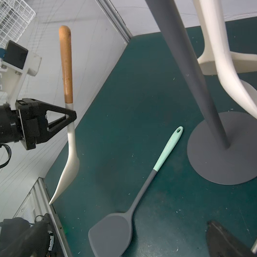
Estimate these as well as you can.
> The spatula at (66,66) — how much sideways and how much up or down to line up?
3.9 inches left, then 2.6 inches up
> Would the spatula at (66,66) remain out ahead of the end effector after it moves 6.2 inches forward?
yes
